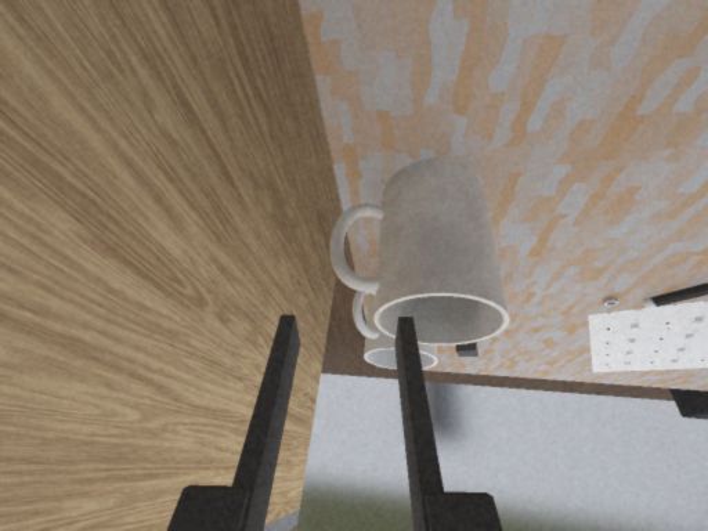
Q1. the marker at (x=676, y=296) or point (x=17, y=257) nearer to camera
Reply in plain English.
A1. Comparing how far the marker at (x=676, y=296) and point (x=17, y=257) are from the camera, the nearer is point (x=17, y=257).

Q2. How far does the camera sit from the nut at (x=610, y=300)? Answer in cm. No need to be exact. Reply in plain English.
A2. The image puts the nut at (x=610, y=300) at a depth of 35cm.

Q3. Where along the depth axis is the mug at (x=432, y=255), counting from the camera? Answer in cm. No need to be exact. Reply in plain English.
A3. The image puts the mug at (x=432, y=255) at a depth of 17cm.

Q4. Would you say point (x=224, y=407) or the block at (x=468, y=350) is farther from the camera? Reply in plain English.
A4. Between point (x=224, y=407) and the block at (x=468, y=350), the more distant from the lens is the block at (x=468, y=350).

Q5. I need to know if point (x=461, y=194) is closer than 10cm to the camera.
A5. no

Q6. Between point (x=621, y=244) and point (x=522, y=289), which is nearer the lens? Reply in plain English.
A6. For point (x=522, y=289) versus point (x=621, y=244), closer to the camera is point (x=621, y=244).

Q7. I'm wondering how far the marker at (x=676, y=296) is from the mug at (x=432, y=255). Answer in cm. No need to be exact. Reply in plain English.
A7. The mug at (x=432, y=255) and the marker at (x=676, y=296) sit about 35cm from each other.

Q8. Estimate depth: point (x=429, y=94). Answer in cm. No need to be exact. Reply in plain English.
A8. Point (x=429, y=94) has a depth from the camera of 18cm.

